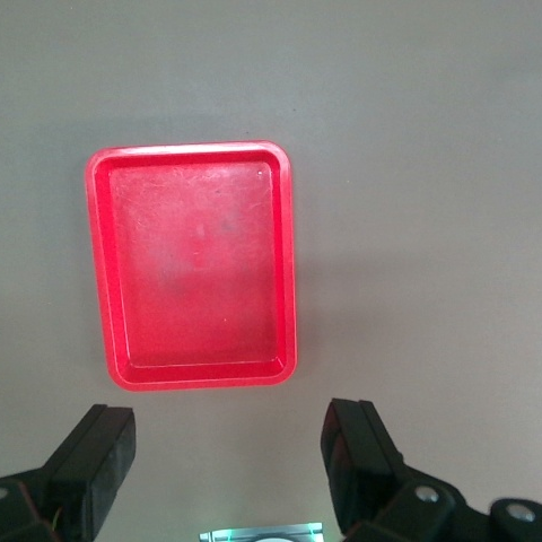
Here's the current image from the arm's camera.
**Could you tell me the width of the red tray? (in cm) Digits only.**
26.5

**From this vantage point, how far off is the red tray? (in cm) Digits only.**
60.0

